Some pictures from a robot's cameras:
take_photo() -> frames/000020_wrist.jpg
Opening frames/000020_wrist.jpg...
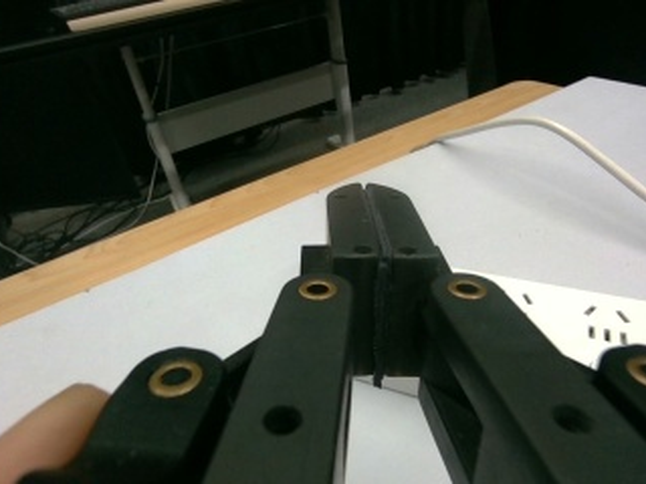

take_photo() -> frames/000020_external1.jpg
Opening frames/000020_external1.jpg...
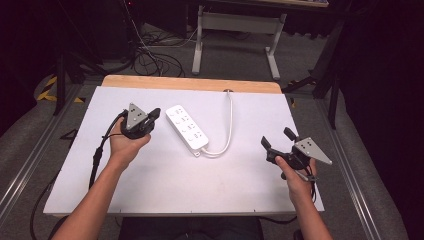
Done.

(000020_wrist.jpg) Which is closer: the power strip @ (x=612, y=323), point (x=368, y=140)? power strip @ (x=612, y=323)
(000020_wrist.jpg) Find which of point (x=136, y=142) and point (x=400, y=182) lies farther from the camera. point (x=136, y=142)
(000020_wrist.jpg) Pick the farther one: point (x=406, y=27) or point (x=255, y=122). point (x=406, y=27)
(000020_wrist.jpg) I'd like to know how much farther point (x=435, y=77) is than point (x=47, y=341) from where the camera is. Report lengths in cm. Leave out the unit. 241.8
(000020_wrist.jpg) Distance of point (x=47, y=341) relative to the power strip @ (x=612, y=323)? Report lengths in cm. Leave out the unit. 32.7
